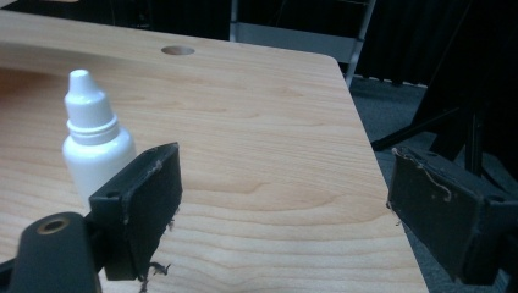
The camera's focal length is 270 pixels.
- How much length does the small white cap have, in inches? Just the number.
= 1.2
- distance from camera to the small white cap, in inches? Just the number.
= 4.5
- How far apart, point to point, are the small white cap at (92, 119) and the white bottle at (99, 151), in inches? Just the number.
= 0.6
- What's the distance to the white bottle from the camera position, in inches? Just the number.
= 4.7
